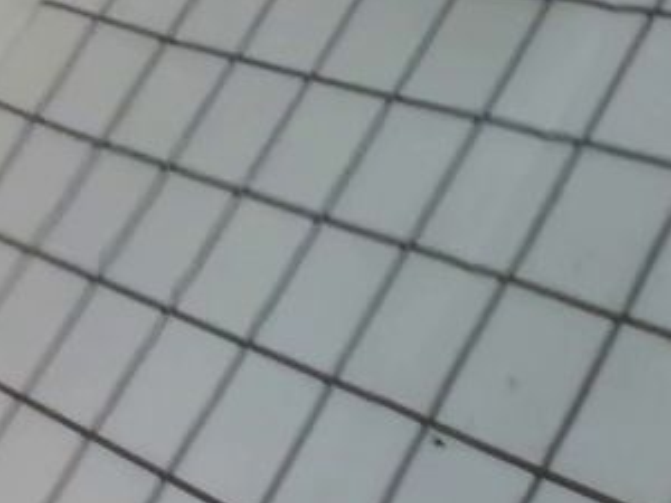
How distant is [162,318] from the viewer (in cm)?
45.6

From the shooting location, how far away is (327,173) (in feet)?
1.48

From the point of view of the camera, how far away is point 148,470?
0.42 meters

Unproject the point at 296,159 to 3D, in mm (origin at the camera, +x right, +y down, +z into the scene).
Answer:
(-13, -31, 464)

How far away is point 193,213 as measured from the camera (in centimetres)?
47.6

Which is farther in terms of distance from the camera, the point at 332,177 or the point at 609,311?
the point at 332,177

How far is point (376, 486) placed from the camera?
37.8 cm

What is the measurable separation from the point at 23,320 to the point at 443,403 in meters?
0.18

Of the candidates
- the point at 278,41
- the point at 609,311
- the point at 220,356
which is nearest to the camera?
the point at 609,311

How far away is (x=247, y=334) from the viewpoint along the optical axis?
433 mm

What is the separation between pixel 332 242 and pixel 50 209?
13.2 centimetres

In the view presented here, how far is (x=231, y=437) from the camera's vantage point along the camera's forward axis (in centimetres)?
41.4

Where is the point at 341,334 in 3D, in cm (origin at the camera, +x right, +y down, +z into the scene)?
(0.2, 2.5, 41.3)

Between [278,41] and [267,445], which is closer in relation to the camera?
[267,445]

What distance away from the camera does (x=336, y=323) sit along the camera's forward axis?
0.42 m

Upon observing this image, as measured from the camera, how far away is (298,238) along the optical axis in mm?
444

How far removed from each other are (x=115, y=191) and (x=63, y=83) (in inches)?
2.86

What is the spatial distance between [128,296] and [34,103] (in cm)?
12.2

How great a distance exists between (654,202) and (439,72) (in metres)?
0.10

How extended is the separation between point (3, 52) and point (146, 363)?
19.1 cm

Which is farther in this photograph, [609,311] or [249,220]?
[249,220]

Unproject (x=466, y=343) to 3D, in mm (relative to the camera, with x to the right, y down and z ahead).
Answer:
(38, 27, 387)

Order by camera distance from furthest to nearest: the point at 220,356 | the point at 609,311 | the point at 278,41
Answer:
1. the point at 278,41
2. the point at 220,356
3. the point at 609,311
